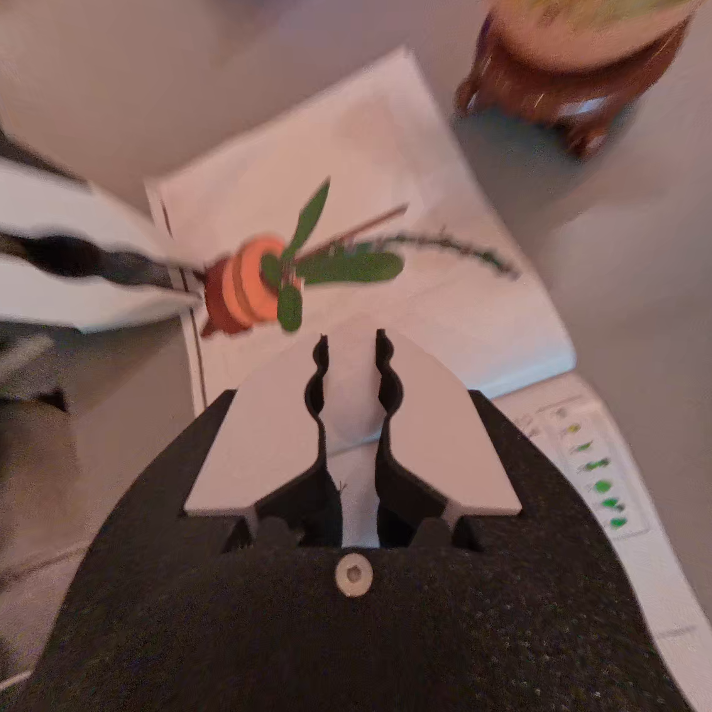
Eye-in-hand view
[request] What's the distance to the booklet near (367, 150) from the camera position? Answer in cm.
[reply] Roughly 17.3 cm.
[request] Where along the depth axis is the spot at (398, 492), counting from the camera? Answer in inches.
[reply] 2.8 in, roughly.
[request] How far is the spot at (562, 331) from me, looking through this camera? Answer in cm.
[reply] Somewhere near 13.5 cm.
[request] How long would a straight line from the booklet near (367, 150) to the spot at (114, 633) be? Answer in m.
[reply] 0.204 m
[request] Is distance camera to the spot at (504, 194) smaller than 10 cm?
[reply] No.
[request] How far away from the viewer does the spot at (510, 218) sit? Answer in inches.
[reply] Approximately 5.9 in.
